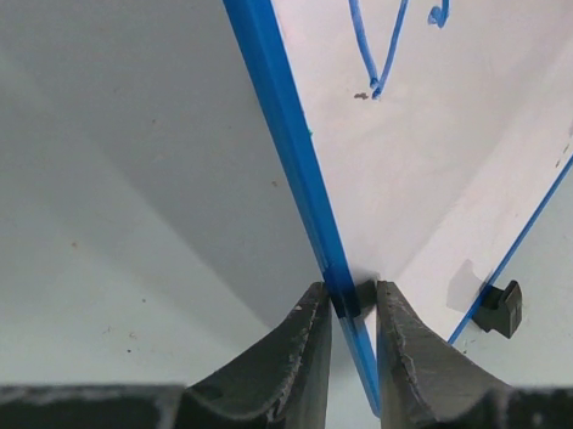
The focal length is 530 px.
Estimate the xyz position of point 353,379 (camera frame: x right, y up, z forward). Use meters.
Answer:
(0.031, -0.075, 0.234)

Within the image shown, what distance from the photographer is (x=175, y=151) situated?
24.1 cm

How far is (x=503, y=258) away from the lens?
0.245 m

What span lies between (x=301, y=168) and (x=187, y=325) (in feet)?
0.430

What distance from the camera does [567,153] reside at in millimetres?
270

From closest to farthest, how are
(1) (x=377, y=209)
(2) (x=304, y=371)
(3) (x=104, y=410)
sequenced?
(3) (x=104, y=410), (2) (x=304, y=371), (1) (x=377, y=209)

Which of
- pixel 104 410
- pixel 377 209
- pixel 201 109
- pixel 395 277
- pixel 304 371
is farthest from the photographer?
pixel 201 109

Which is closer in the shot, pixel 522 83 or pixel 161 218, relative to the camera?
pixel 522 83

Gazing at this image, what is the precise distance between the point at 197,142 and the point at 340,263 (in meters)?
0.130

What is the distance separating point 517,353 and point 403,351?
8.02 inches

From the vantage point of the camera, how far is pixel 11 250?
213 mm

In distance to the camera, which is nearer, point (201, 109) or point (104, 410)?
point (104, 410)

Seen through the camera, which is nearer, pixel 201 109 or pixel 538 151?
pixel 538 151

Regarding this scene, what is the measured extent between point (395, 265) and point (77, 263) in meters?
0.129

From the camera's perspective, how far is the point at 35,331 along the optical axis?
0.680ft

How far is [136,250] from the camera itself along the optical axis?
0.225 m

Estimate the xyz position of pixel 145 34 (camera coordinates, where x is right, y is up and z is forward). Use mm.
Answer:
(-64, 83, 254)

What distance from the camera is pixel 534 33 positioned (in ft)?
0.558

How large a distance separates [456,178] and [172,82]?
0.144m

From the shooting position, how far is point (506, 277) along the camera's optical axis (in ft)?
0.886

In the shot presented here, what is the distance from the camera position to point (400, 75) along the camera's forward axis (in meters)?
0.123

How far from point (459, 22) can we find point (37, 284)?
17.7cm

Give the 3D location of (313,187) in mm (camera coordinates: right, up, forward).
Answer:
(6, 6, 116)
